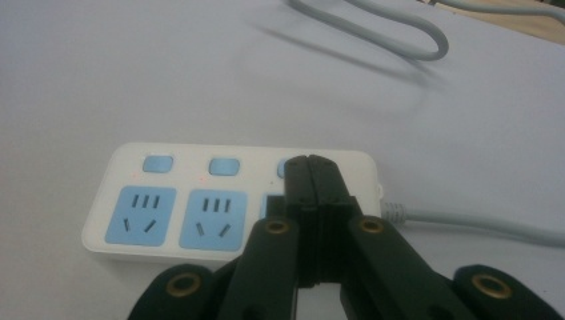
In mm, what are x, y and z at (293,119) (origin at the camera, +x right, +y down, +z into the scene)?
(9, -32, 229)

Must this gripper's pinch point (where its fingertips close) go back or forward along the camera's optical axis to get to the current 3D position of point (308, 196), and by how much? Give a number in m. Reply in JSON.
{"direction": "back", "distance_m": 0.024}

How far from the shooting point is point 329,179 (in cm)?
9.8

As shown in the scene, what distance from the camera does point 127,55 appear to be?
26.8 cm

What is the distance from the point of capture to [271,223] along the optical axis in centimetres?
7.6

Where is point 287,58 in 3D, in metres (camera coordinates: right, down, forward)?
(0.005, -0.092, 0.261)

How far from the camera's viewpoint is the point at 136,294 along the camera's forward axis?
17.1cm

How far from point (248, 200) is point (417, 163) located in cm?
12.6

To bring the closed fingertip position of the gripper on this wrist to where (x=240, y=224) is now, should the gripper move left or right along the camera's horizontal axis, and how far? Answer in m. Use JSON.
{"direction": "left", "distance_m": 0.032}

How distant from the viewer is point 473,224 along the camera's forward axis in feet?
0.605

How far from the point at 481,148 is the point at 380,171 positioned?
0.261ft

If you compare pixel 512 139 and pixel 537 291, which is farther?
pixel 512 139

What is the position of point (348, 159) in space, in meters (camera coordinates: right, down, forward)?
(0.041, 0.000, 0.178)

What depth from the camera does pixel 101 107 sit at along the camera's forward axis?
9.45 inches

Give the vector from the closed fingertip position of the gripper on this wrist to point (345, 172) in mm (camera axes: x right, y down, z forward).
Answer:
(29, 1, 61)

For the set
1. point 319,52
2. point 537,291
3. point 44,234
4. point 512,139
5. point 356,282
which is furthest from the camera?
point 319,52

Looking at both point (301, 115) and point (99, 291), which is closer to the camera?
point (99, 291)

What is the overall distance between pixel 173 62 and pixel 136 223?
16.1 centimetres

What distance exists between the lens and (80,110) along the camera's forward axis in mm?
239

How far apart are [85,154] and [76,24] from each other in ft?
0.530

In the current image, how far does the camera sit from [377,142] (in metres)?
0.217

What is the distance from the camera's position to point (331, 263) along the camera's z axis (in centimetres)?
8.3

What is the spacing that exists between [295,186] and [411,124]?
6.48 inches

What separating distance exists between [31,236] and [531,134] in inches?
14.20

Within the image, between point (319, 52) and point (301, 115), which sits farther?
point (319, 52)

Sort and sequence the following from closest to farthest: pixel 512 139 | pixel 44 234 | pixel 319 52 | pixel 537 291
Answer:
pixel 537 291
pixel 44 234
pixel 512 139
pixel 319 52

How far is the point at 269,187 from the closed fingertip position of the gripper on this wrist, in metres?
0.060
